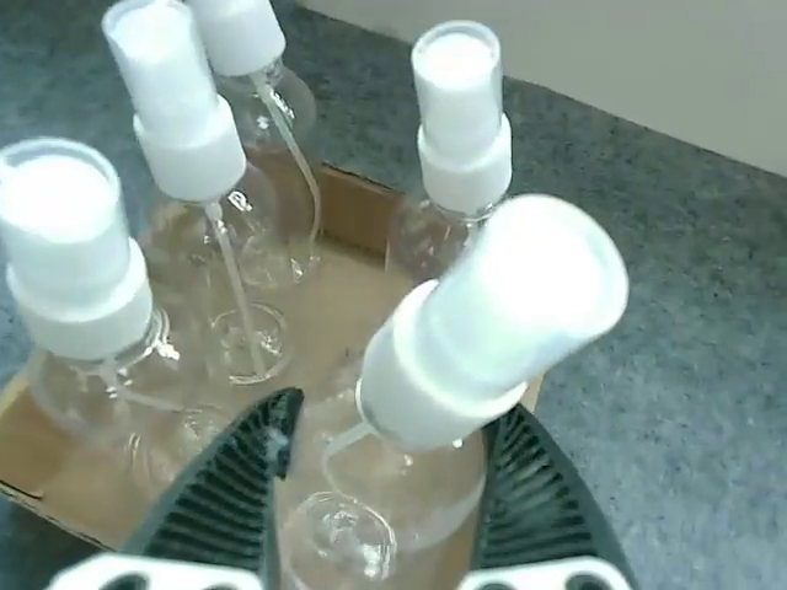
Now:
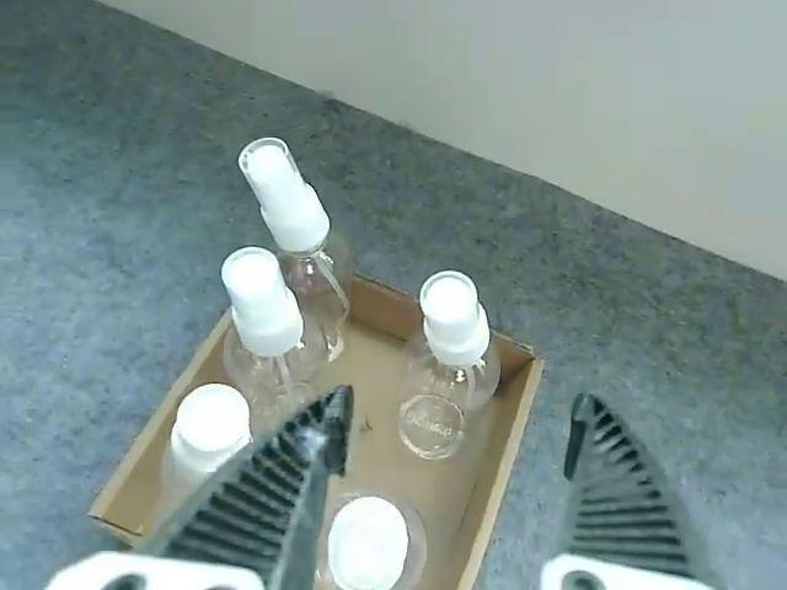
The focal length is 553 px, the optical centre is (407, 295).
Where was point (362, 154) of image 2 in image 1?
[337, 62]
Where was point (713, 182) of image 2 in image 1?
[755, 69]
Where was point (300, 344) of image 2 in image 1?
[242, 196]
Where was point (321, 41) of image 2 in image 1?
out of view
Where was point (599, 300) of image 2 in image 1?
[625, 215]
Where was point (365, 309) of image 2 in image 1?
[342, 219]
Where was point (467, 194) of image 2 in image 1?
hidden
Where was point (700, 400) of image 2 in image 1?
[755, 323]
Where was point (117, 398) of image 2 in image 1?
[25, 328]
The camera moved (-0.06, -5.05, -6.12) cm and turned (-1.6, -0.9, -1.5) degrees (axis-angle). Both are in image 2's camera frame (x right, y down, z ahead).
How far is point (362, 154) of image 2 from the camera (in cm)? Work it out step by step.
Same point in image 1: (337, 62)
Lens distortion: small
With the camera's turn undone = (337, 62) rotated by (1.6, 0.9, 1.5) degrees = (351, 42)
Shift in y = 42 - 154 = -112 px
Pixels from centre = 42 - 295 = -253 px
Depth = (focal length * move down - pixels from centre * move ahead) / shift = (553 * (-5.05) - (-253) * (-6.12)) / (-112) = (-2792.65 - 1548.36) / (-112) = -4341.01 / (-112) = 38.8 cm
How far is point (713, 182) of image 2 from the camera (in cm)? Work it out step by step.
Same point in image 1: (755, 69)
Lens distortion: small
With the camera's turn undone = (755, 69) rotated by (1.6, 0.9, 1.5) degrees = (778, 58)
Shift in y = 58 - 182 = -124 px
Pixels from centre = 58 - 295 = -237 px
Depth = (focal length * move down - pixels from centre * move ahead) / shift = (553 * (-5.05) - (-237) * (-6.12)) / (-124) = (-2792.65 - 1450.44) / (-124) = -4243.09 / (-124) = 34.2 cm
